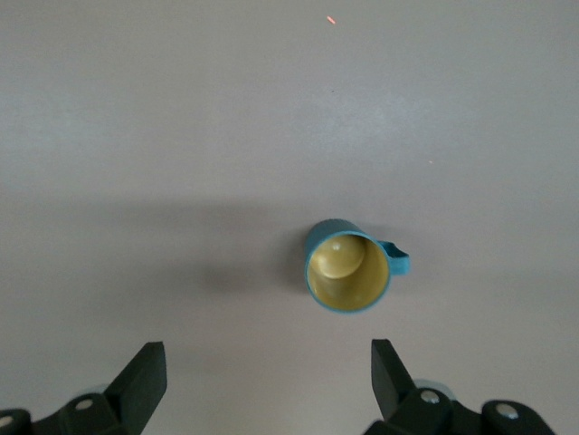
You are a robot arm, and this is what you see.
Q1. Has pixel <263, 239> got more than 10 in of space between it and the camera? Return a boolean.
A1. True

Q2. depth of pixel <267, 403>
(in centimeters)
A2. 45.1 cm

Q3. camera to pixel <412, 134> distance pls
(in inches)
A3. 15.5 in

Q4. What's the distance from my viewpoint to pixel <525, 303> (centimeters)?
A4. 42.4 cm

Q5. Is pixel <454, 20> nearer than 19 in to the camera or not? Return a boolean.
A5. True

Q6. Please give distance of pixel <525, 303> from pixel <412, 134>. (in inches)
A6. 9.8 in

